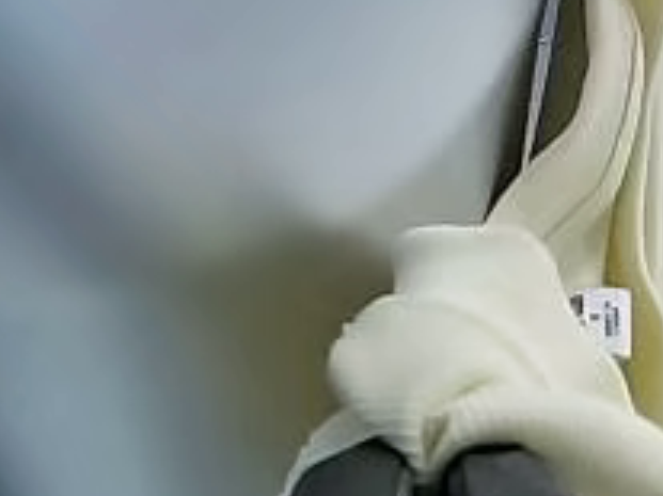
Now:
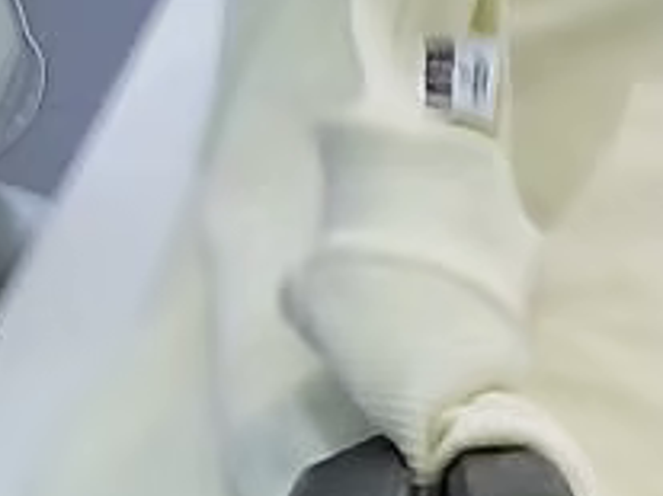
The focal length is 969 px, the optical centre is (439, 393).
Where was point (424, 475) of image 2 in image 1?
on the gripper
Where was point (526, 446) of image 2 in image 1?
on the gripper
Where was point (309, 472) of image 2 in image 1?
on the gripper
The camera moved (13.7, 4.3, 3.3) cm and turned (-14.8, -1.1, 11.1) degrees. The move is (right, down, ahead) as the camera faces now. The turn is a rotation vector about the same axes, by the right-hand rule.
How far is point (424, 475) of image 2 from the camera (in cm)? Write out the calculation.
Same point in image 1: it moves with the camera, so can't triangulate
Estimated depth ≈ 8.7 cm
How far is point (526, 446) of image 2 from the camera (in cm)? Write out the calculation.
Same point in image 1: it moves with the camera, so can't triangulate
Estimated depth ≈ 8.9 cm
